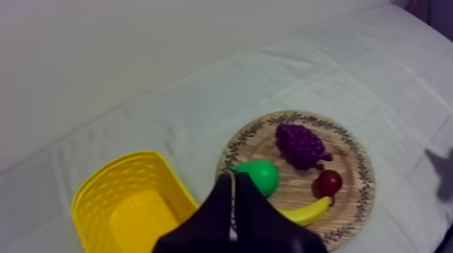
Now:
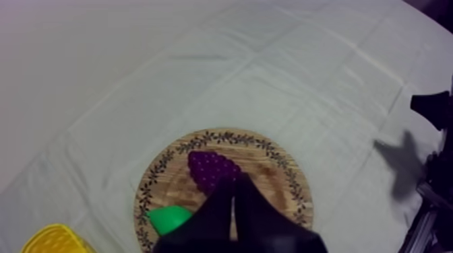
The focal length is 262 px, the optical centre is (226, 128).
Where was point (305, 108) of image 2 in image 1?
[373, 113]
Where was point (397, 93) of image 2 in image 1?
[446, 118]
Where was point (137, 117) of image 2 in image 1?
[231, 91]
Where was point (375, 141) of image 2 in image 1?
[427, 150]
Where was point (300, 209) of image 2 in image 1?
[365, 187]
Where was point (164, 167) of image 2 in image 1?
[254, 133]
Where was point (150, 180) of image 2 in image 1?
[239, 141]
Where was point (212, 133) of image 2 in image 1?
[299, 114]
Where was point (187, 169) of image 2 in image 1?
[274, 139]
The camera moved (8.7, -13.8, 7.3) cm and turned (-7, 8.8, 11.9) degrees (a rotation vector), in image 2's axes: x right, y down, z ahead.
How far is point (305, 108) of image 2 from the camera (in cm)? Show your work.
Same point in image 1: (373, 113)
Lens distortion: too large to triangulate
Depth: about 55.6 cm
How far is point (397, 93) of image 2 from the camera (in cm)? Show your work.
Same point in image 1: (446, 118)
Lens distortion: too large to triangulate
Depth: about 57.4 cm
